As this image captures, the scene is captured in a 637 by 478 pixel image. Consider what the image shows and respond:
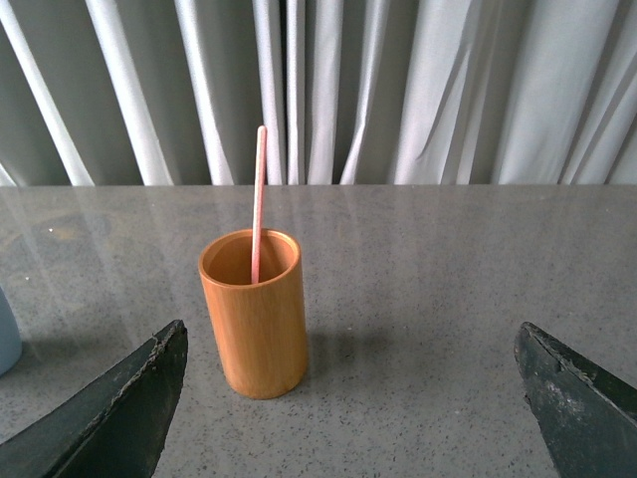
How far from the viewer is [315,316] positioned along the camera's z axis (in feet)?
1.437

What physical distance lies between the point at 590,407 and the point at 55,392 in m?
0.425

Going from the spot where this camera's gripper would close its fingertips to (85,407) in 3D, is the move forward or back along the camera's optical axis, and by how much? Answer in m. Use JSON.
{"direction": "back", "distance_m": 0.033}

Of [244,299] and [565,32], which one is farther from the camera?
[565,32]

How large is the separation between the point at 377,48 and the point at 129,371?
1.959 feet

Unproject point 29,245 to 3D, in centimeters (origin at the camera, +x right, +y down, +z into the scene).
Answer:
(-41.7, 0.4, 56.6)

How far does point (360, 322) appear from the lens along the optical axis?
16.91 inches

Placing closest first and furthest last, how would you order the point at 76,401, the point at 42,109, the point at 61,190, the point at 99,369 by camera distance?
the point at 76,401 < the point at 99,369 < the point at 42,109 < the point at 61,190

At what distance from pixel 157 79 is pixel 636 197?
80.8cm

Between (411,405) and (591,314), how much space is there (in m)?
0.245

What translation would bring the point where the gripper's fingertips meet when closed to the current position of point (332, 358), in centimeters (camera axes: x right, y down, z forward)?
(0.6, 9.1, 28.7)

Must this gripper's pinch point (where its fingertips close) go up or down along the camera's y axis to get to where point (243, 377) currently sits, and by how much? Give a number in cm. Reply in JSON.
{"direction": "down", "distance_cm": 9.3}

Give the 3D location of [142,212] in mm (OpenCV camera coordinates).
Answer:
(-284, -49, 640)

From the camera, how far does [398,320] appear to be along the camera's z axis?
430 mm

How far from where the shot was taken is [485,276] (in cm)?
48.9

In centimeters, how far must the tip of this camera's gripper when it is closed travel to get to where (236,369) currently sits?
26.2

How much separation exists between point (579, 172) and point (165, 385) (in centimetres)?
77.9

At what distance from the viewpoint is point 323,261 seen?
1.714ft

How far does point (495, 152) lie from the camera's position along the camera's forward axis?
69.2 cm

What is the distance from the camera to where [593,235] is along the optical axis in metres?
0.560

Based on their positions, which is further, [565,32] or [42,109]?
[42,109]

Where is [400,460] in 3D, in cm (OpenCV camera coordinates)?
(6.4, 16.9, 30.6)

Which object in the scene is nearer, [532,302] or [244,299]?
[244,299]

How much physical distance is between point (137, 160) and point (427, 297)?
576 mm

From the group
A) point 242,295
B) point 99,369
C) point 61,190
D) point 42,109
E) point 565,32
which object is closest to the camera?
point 242,295

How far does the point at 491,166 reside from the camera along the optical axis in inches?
27.83

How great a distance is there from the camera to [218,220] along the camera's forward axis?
615mm
